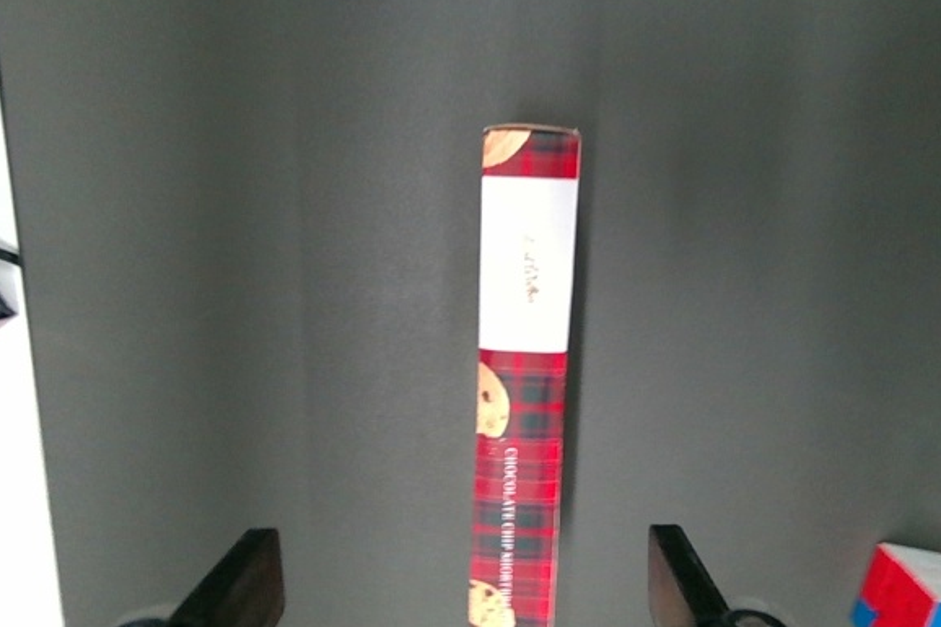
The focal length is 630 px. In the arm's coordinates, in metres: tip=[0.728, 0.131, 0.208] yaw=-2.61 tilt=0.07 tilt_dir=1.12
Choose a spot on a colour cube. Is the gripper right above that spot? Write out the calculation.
Colour cube: at (930, 595)
Going straight down, the gripper lands at: (491, 395)
Offset right in the image ≈ 0.225 m
Offset up in the image ≈ -0.121 m
Image right, in the arm's axes = (cos(yaw), sin(yaw)) = (cos(-2.61), sin(-2.61)) = (-0.862, -0.507)
Image up, in the arm's axes = (-sin(yaw), cos(yaw)) = (0.507, -0.862)
Move = offset right × image right + offset up × image up = 0.225 × (-0.862, -0.507) + (-0.121) × (0.507, -0.862) = (-0.255, -0.010) m
Goal = tip + move = (0.728, 0.131) + (-0.255, -0.010) = (0.473, 0.121) m
Length of the move = √((-0.255)² + (-0.010)²) = 0.255 m
Lined up (within 0.02 m)? 0.255 ≥ 0.02, so no
